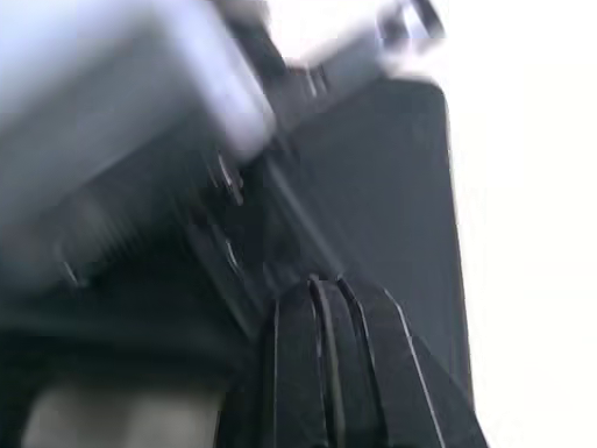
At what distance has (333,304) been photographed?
0.07 m

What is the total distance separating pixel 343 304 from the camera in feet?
0.24

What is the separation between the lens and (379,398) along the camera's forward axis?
58 mm

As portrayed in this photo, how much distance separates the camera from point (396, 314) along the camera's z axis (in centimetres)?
7.1

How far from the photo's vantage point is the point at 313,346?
0.216ft

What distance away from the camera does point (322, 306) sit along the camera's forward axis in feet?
0.24

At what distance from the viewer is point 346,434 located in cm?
5.5

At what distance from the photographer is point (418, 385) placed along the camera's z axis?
2.38 inches

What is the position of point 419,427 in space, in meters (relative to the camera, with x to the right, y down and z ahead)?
(0.015, 0.026, 0.056)

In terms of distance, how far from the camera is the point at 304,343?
0.07m
